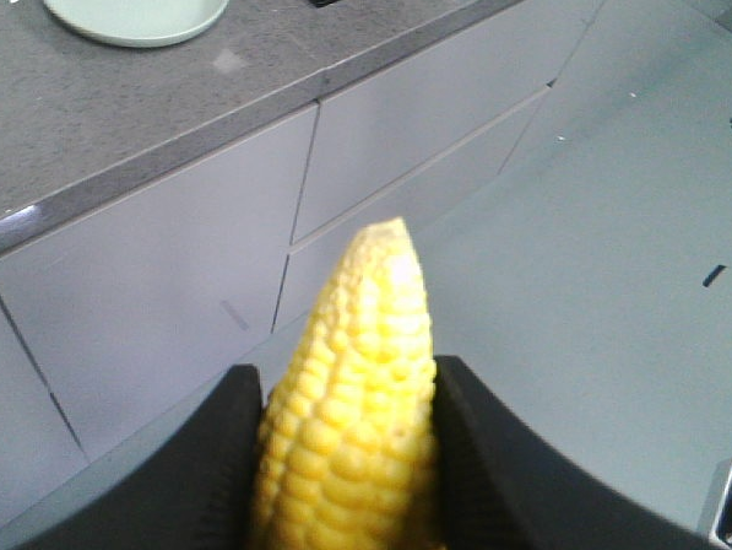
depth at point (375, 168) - 1021 mm
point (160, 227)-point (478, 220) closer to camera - Point (160, 227)
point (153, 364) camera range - 958 mm
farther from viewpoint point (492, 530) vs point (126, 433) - Point (126, 433)
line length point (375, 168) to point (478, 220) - 819 mm
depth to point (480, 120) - 1241 mm
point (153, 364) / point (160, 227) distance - 356 mm
